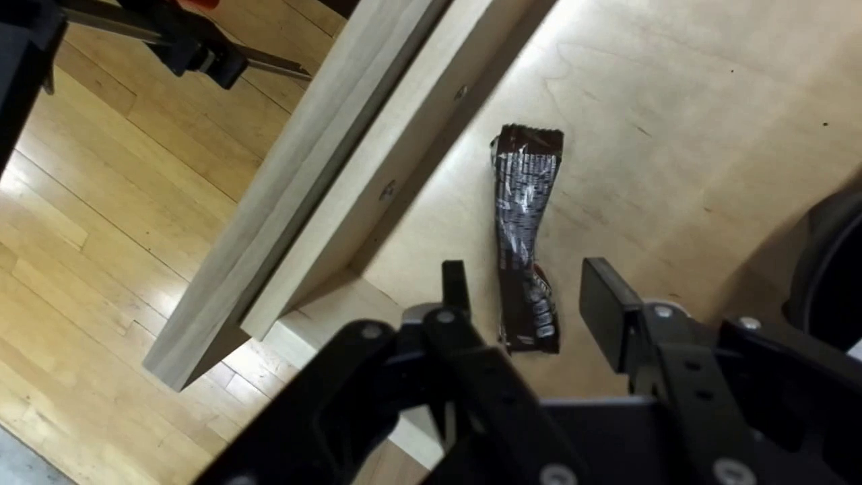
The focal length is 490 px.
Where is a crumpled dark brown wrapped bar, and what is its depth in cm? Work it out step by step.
Position in the image: (528, 202)
Opposite edges: (523, 351), (527, 126)
Span in pixels = √((527 - 523)² + (351 - 126)²) = 225 px
True span ≈ 12.4 cm
Depth = focal length × true span / span in pixels = 490 × 12.4 / 225 = 27.0 cm
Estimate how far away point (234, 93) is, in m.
1.017
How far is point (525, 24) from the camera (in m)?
0.252
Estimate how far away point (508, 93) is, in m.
0.264
